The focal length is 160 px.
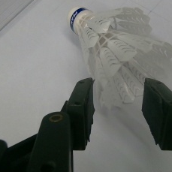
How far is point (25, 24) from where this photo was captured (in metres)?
0.199

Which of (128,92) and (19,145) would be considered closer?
(19,145)

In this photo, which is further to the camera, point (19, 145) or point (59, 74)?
point (59, 74)

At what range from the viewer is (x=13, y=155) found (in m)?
0.065

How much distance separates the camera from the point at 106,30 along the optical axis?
10.6 centimetres

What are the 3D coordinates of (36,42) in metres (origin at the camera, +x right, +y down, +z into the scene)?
(-0.053, -0.048, 0.187)

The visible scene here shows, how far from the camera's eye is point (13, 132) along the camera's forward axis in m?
0.160

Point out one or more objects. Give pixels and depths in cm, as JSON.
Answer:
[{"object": "shuttlecock", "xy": [115, 46], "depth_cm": 10.3}]

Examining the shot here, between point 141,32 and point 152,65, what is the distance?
0.103 feet

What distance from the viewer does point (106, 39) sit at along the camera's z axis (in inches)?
4.25

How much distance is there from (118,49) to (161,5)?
0.107m

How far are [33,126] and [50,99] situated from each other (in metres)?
0.029

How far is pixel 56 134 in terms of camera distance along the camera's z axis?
64 mm

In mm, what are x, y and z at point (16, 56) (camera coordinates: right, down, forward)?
(-75, -32, 187)

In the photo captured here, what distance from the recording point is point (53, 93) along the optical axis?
0.533 ft

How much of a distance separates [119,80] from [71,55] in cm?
5.8

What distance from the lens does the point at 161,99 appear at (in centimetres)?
7.7

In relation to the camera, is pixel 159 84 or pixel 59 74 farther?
pixel 59 74
